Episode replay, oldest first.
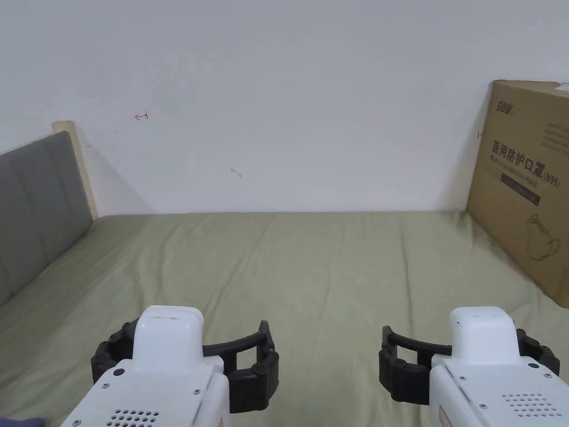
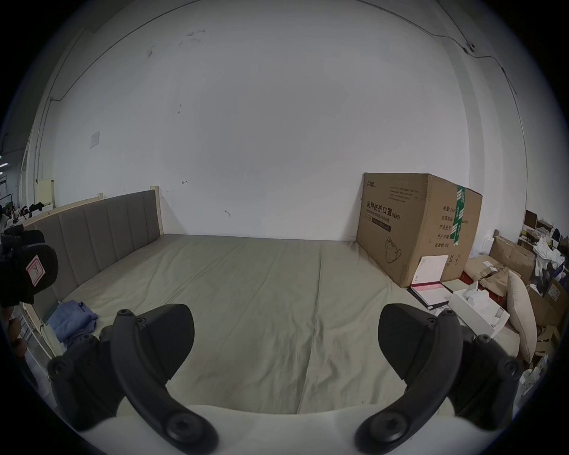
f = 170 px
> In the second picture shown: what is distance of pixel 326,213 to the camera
112.0 cm.
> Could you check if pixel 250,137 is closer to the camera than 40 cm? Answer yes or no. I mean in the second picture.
No.
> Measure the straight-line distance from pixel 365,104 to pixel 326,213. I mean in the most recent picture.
85.3 cm.
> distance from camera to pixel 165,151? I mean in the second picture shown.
97.3 cm.
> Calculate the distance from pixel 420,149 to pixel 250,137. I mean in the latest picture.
130.0 cm.
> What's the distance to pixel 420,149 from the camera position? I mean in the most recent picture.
95.3 cm.
